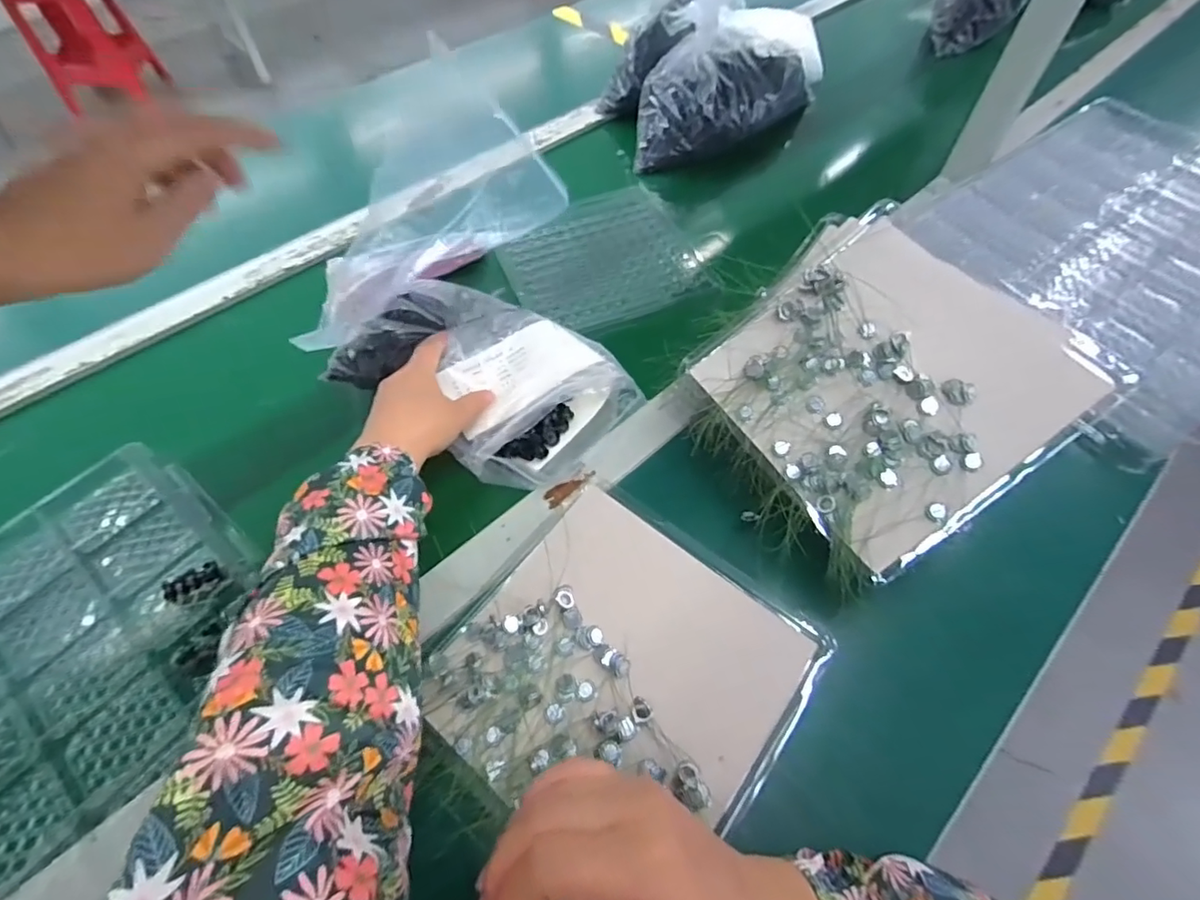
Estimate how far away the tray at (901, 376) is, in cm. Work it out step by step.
Edge pixels: (817, 531), (1056, 321)
Real span ≈ 22.3 cm
Span in pixels = √((1056 - 817)² + (531 - 321)²) = 318 px
Focal length ≈ 540 px
Depth = focal length × real span / span in pixels = 540 × 22.3 / 318 = 37.9 cm
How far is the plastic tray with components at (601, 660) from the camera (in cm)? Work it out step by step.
Edge pixels: (480, 599), (761, 785)
Real span ≈ 21.6 cm
Span in pixels = √((761 - 480)² + (785 - 599)²) = 337 px
Depth = focal length × real span / span in pixels = 540 × 21.6 / 337 = 34.6 cm
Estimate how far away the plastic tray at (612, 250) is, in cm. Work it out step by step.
Edge pixels: (552, 319), (723, 234)
Real span ≈ 21.5 cm
Span in pixels = √((723 - 552)² + (319 - 234)²) = 191 px
Depth = focal length × real span / span in pixels = 540 × 21.5 / 191 = 60.8 cm
